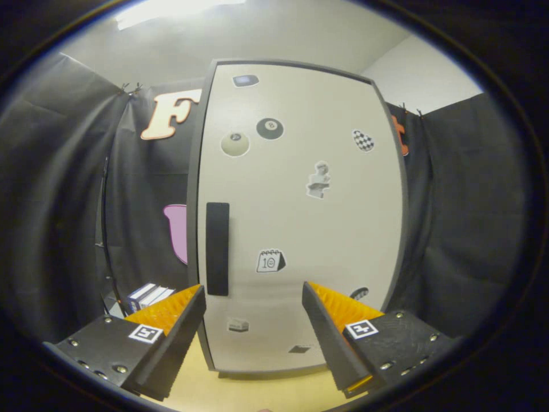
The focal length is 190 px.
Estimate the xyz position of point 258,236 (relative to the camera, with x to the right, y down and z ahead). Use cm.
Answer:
(-2.1, 4.7, 24.7)

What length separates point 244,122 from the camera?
25.0cm

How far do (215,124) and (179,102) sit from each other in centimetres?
63.8

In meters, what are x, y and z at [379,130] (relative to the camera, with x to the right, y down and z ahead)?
(0.191, -0.154, 0.272)

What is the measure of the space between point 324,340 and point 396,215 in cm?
26.8

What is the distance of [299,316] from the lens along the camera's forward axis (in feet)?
0.846

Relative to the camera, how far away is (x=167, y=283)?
0.631 meters

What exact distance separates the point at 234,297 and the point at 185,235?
494 millimetres

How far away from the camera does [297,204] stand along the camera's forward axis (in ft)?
0.831

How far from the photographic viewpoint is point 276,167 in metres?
0.252

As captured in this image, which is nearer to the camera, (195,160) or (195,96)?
(195,160)

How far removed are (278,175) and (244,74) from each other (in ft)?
0.772

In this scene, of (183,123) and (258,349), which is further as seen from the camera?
(183,123)

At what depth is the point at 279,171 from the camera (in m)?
0.252

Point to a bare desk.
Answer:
(250, 395)

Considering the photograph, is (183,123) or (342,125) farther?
(183,123)

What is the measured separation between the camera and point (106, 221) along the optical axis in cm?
59.1

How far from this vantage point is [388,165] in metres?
0.270
